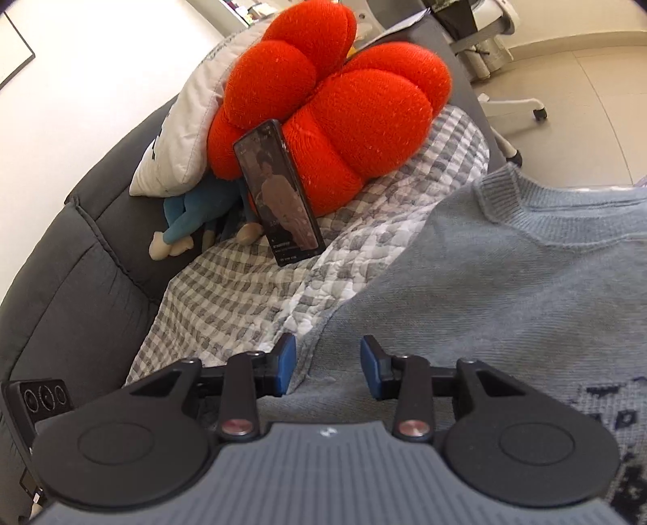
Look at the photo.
Q1. From where the camera is, is the spot at 318,280 the more distant one compared to the spot at 93,282? True or false?
A1. false

Q2. Please give distance of the spot at 125,167 from the spot at 318,280. Use cm.
A2. roughly 69.4 centimeters

Q3. Which is the far one, the spot at 476,93 or the spot at 125,167?
A3. the spot at 476,93

Q4. How far into the scene is the spot at 155,265, counting from the camera? Use cm.
A4. roughly 60.3 centimeters

Q5. Between the spot at 155,265 and the spot at 243,337, what's the distance? Use cm.
A5. roughly 41.9 centimeters

Q6. what is distance of the spot at 224,372 to the camera
Use cm.
A6. roughly 8.7 centimeters

